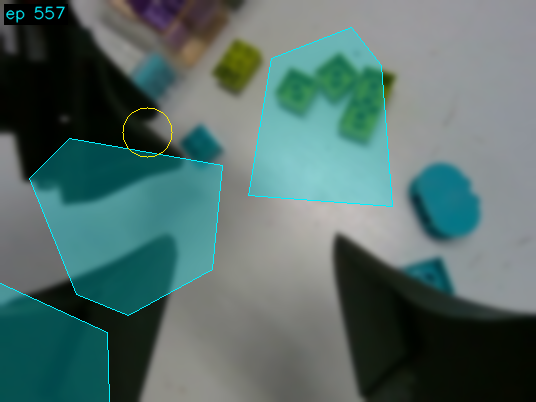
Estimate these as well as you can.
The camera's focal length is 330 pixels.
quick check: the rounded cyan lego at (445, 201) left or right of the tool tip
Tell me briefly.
Right, I think.
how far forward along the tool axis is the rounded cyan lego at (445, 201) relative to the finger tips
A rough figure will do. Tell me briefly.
0.09 metres forward.
